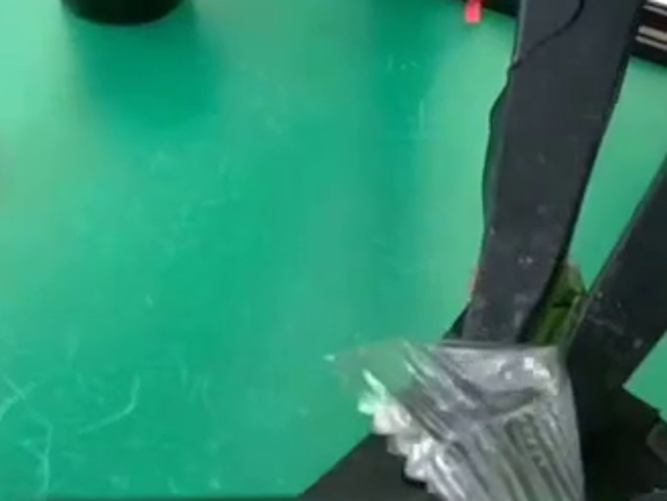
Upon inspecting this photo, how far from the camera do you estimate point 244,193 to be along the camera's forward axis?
1.693ft

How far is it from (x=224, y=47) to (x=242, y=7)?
5.6cm

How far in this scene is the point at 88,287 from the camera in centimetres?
47.3

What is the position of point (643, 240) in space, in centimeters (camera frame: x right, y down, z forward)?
(3.2, -0.1, 6.4)

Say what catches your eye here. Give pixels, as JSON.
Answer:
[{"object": "clear candy", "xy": [477, 424]}]

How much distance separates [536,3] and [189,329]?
1.360ft

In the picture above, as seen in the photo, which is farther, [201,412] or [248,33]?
[248,33]

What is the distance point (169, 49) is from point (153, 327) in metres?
0.262

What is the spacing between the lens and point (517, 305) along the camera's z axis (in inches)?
2.68

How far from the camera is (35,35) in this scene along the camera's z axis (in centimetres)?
59.5

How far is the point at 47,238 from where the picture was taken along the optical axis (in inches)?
19.36

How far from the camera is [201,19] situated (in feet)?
2.018

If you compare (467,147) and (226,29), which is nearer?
(467,147)

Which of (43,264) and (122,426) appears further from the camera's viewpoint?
(43,264)

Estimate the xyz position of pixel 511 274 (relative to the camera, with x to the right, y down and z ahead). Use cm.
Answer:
(1.9, 0.3, 6.9)

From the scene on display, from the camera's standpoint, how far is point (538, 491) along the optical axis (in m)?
0.067

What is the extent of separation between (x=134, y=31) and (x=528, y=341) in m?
0.599

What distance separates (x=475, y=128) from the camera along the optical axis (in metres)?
0.559
